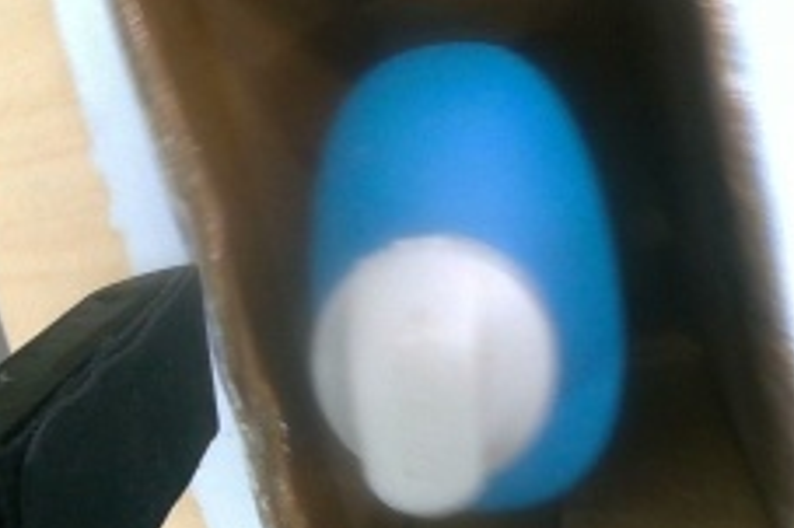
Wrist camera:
Can I get the width of the white cap at 431,365? (Unit: centimeters)
=> 3.3 centimetres
The white cap at 431,365 from the blue bottle at 466,246, distance? (Unit: centimeters)
=> 1.7 centimetres
The box at 218,176 vs the blue bottle at 466,246, which is nearer the lens?
=> the blue bottle
